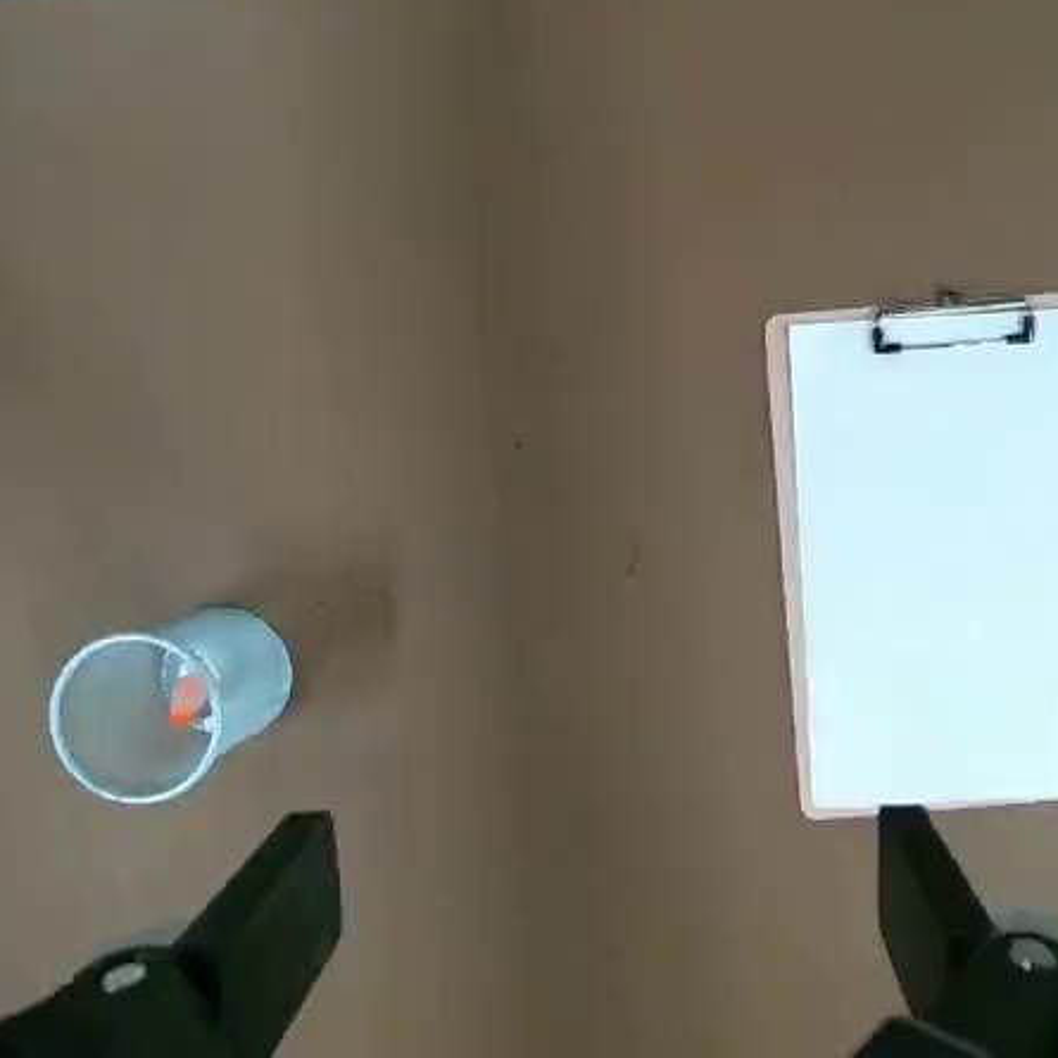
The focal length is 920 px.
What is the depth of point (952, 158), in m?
0.555
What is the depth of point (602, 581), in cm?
56.6
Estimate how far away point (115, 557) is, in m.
0.567
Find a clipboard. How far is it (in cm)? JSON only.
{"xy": [956, 433], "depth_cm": 56.0}
